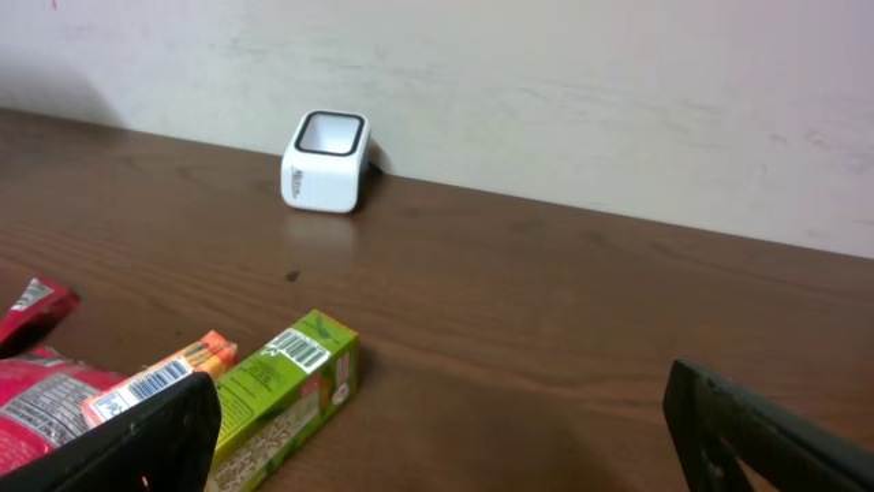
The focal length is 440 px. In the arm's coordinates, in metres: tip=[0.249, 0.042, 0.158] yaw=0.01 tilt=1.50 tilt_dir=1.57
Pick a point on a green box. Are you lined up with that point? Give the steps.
Green box: at (287, 388)
Where the gripper would land if lowered vertically: below the image
Gap right in the image ~ -0.066 m
Gap up in the image ~ 0.096 m
Image right, in the arm's axes = (cos(yaw), sin(yaw)) = (cos(0.01), sin(0.01)) = (1.000, 0.010)
Image up, in the arm's axes = (-sin(yaw), cos(yaw)) = (-0.010, 1.000)
Move = gap right * image right + gap up * image up = -0.066 * (1.000, 0.010) + 0.096 * (-0.010, 1.000) = (-0.067, 0.095) m
Goal = tip + move = (0.249, 0.042) + (-0.067, 0.095) = (0.182, 0.137) m
Length of the move = sqrt((-0.067)**2 + 0.095**2) = 0.116 m
Lined up (within 0.02 m)? 0.116 >= 0.02, so no
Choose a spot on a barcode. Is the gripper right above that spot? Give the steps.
Barcode: at (168, 371)
Where the gripper would land if lowered vertically: below the image
Gap right in the image ~ -0.128 m
Gap up in the image ~ 0.100 m
Image right, in the arm's axes = (cos(yaw), sin(yaw)) = (cos(0.01), sin(0.01)) = (1.000, 0.010)
Image up, in the arm's axes = (-sin(yaw), cos(yaw)) = (-0.010, 1.000)
Move = gap right * image right + gap up * image up = -0.128 * (1.000, 0.010) + 0.100 * (-0.010, 1.000) = (-0.129, 0.099) m
Goal = tip + move = (0.249, 0.042) + (-0.129, 0.099) = (0.120, 0.141) m
Length of the move = sqrt((-0.129)**2 + 0.099**2) = 0.163 m
Lined up (within 0.02 m)? 0.163 >= 0.02, so no
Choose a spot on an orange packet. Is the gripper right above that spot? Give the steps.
Orange packet: at (208, 356)
Where the gripper would land if lowered vertically: below the image
Gap right in the image ~ -0.115 m
Gap up in the image ~ 0.115 m
Image right, in the arm's axes = (cos(yaw), sin(yaw)) = (cos(0.01), sin(0.01)) = (1.000, 0.010)
Image up, in the arm's axes = (-sin(yaw), cos(yaw)) = (-0.010, 1.000)
Move = gap right * image right + gap up * image up = -0.115 * (1.000, 0.010) + 0.115 * (-0.010, 1.000) = (-0.116, 0.114) m
Goal = tip + move = (0.249, 0.042) + (-0.116, 0.114) = (0.133, 0.156) m
Length of the move = sqrt((-0.116)**2 + 0.114**2) = 0.163 m
Lined up (within 0.02 m)? 0.163 >= 0.02, so no
